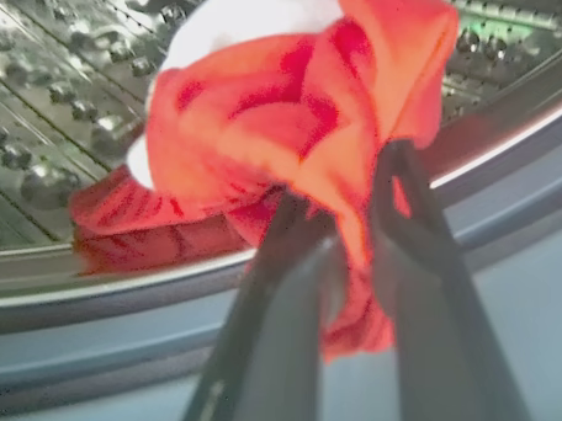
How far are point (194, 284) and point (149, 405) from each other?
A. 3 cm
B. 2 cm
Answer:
A.
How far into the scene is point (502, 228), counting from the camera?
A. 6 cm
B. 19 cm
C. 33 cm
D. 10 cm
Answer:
B.
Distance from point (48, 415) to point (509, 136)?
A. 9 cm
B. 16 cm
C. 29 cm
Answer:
B.
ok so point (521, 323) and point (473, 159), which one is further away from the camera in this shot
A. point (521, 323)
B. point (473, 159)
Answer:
B.
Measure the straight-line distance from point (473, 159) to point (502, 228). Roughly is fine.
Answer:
3 cm
